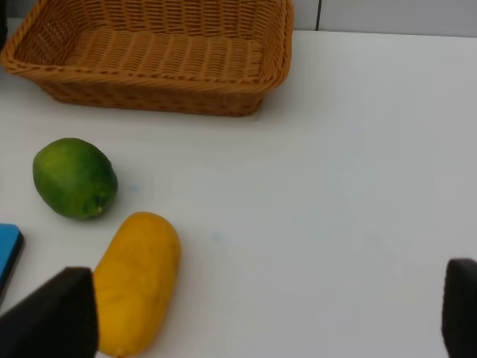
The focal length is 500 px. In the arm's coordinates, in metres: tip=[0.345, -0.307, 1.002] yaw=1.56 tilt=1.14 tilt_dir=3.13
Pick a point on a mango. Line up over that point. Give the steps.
Mango: pixel (136, 281)
Spot straight below the gripper: below the picture
Gap right in the picture ≈ -0.078 m
Gap up in the picture ≈ 0.122 m
Picture right, in the arm's axes = (cos(yaw), sin(yaw)) = (cos(1.56), sin(1.56)) = (0.011, 1.000)
Picture up, in the arm's axes = (-sin(yaw), cos(yaw)) = (-1.000, 0.011)
Move = gap right × picture right + gap up × picture up = -0.078 × (0.011, 1.000) + 0.122 × (-1.000, 0.011) = (-0.123, -0.077) m
Goal = tip + move = (0.345, -0.307) + (-0.123, -0.077) = (0.222, -0.384) m
Distance to move = √((-0.123)² + (-0.077)²) = 0.145 m
Already lined up (within 0.02 m)? 0.145 ≥ 0.02, so no
